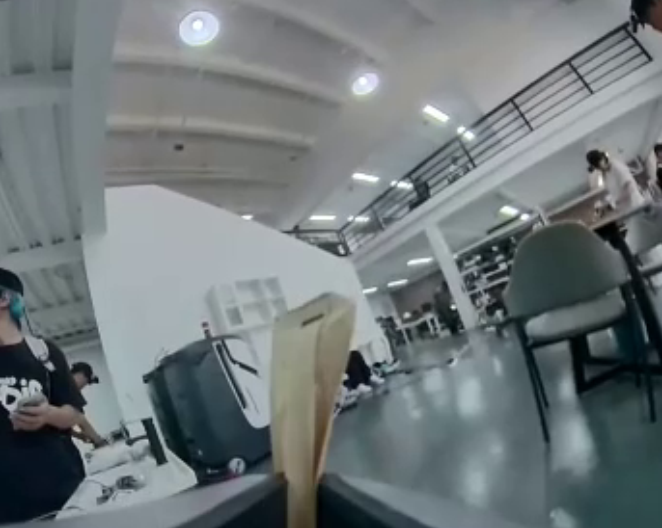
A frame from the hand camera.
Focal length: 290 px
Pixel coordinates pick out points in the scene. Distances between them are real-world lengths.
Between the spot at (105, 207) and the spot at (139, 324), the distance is 131 centimetres.
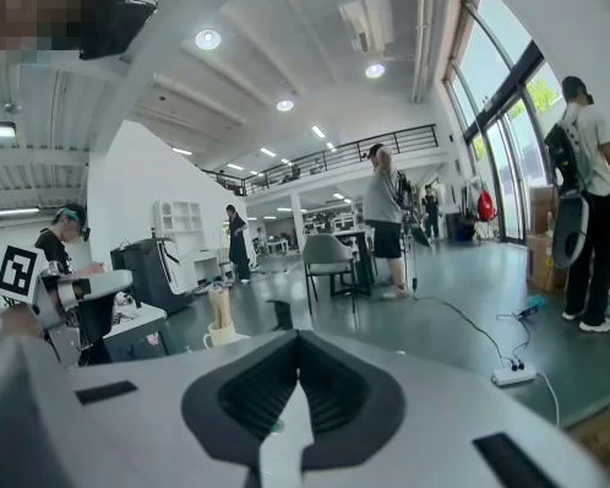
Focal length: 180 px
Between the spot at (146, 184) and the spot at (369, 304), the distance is 428 centimetres.
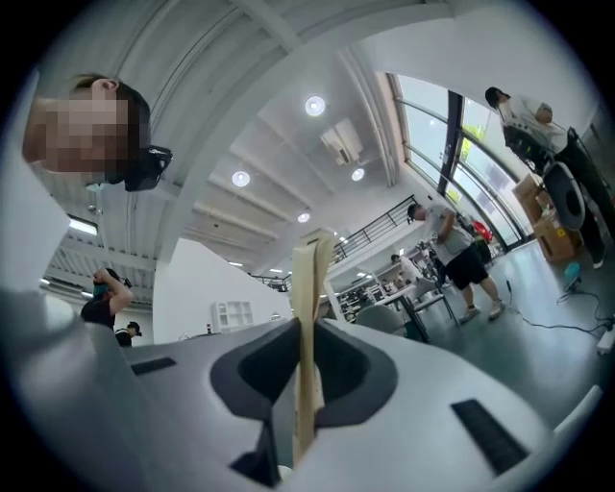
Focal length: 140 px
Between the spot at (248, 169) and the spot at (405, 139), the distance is 569 centimetres.
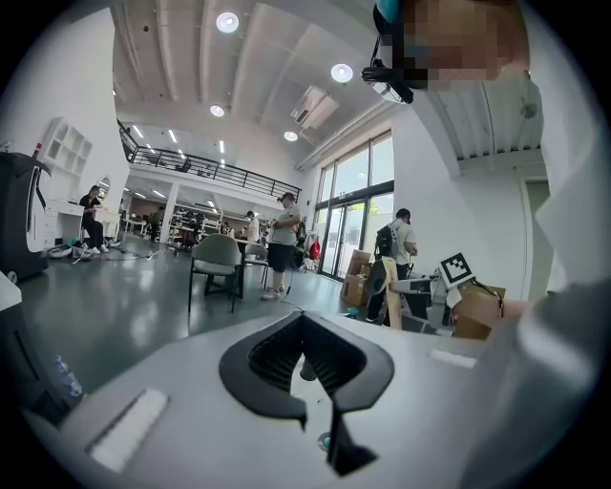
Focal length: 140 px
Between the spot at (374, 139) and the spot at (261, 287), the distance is 511 centimetres.
